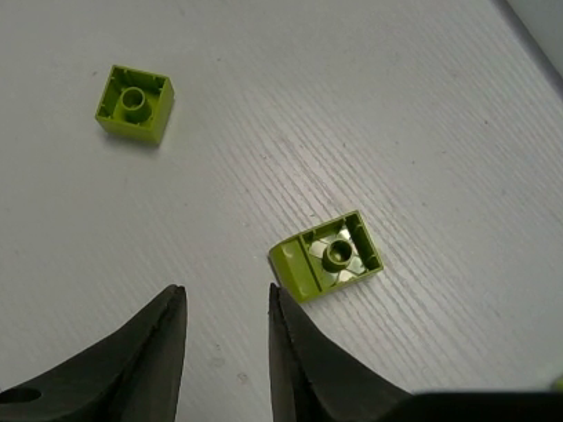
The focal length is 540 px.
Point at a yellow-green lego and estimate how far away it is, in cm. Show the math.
Pixel: (135, 104)
Edge pixels: (126, 137), (144, 72)
Span in the image = sqrt((144 - 126)^2 + (137 - 72)^2) = 67 px
Physical span ≈ 3.5 cm
Distance = focal length * physical span / span in the image = 540 * 3.5 / 67 = 28.2 cm
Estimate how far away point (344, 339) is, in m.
0.273
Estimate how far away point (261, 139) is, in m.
0.297
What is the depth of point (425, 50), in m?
0.303
